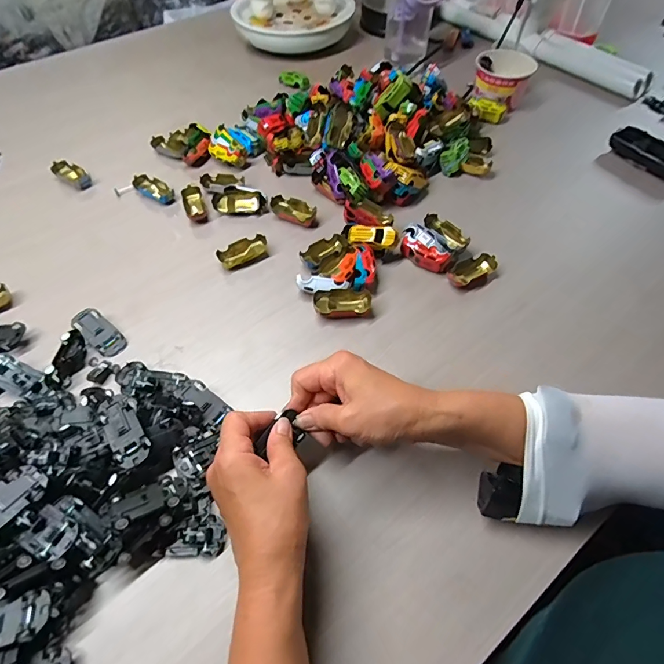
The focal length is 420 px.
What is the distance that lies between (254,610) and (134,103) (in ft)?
2.789

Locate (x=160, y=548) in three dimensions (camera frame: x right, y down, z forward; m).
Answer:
(-0.140, 0.177, 0.339)

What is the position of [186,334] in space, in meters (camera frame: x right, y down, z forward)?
(-0.164, 0.003, 0.470)

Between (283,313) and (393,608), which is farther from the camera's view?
(283,313)

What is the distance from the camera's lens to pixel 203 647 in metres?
0.311

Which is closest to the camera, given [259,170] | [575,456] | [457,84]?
[575,456]

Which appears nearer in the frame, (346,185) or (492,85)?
(346,185)

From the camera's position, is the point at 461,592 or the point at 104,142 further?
the point at 104,142

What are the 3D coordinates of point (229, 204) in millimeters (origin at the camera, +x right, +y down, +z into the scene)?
(-144, -180, 586)

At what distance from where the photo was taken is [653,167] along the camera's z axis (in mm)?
574

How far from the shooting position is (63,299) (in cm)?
49.9

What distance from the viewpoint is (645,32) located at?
76.6 centimetres

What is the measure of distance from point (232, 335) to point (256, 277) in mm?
87

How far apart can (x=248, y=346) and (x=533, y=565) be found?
0.335 meters

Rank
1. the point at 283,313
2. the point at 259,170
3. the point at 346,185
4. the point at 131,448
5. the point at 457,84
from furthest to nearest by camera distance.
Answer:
the point at 457,84 > the point at 259,170 > the point at 346,185 > the point at 283,313 > the point at 131,448

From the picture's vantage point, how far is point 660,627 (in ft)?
0.645

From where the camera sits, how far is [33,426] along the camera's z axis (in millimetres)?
365

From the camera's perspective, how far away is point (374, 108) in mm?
618

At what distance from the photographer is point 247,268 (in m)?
0.526

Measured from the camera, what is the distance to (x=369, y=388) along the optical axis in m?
0.322

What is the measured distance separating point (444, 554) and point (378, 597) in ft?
0.206

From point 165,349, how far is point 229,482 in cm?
21.6

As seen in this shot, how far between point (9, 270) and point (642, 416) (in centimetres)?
69.2
